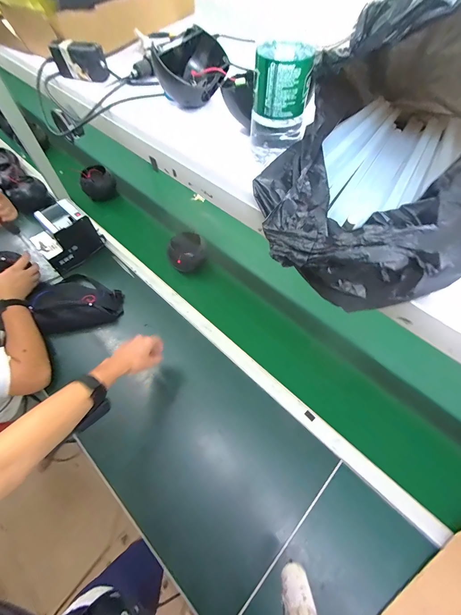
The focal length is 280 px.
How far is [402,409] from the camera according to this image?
0.64 m

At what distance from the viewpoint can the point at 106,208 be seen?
1.16 meters

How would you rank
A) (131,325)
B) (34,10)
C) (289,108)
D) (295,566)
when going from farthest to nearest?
(131,325) > (34,10) > (295,566) > (289,108)

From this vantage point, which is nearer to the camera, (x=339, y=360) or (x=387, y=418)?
(x=387, y=418)

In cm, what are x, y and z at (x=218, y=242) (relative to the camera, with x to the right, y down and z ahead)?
(-5.3, -29.5, 125.5)

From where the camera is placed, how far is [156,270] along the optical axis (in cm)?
138.7

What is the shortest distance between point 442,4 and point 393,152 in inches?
7.07

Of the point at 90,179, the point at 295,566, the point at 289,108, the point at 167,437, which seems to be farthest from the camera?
the point at 90,179

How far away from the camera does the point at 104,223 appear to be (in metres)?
1.21

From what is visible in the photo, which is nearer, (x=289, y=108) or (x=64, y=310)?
(x=289, y=108)

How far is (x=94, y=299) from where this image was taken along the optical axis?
794mm

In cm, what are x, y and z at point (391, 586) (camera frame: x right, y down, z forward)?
(29.7, 51.6, 51.6)

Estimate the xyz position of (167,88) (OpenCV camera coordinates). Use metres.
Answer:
(-0.104, -0.359, 0.457)

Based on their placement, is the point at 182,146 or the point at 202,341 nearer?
the point at 182,146

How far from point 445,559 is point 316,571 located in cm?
24.9

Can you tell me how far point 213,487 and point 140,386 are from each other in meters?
0.31

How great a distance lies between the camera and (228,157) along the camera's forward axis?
0.71 m

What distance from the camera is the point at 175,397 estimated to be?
78.0 cm

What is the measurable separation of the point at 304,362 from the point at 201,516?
0.46m

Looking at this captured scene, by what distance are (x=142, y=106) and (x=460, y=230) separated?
56.6 cm

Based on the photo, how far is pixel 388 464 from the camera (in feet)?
2.03

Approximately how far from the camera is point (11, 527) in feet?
3.83

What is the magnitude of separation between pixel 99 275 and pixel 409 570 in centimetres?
105.1
